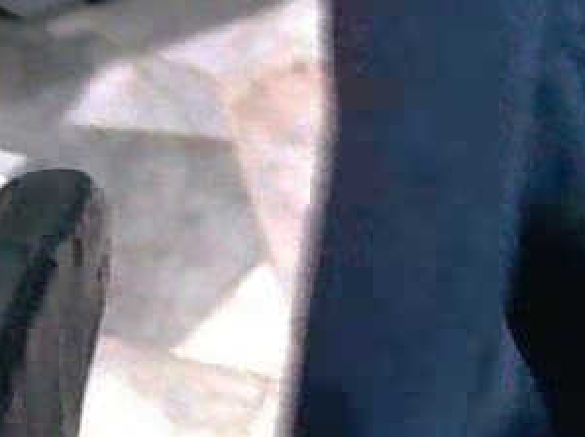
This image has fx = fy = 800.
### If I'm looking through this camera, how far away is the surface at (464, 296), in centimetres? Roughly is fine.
8 centimeters

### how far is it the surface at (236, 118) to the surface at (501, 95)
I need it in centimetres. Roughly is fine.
103 centimeters

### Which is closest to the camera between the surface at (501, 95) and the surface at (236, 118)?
the surface at (501, 95)

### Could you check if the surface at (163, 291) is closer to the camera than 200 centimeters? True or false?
true

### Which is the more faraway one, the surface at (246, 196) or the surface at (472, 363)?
the surface at (246, 196)

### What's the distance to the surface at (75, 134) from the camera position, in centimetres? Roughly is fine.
120 centimeters

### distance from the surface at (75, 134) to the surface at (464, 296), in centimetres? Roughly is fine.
118 centimeters

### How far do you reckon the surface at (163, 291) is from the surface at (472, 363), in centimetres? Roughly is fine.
98 centimeters

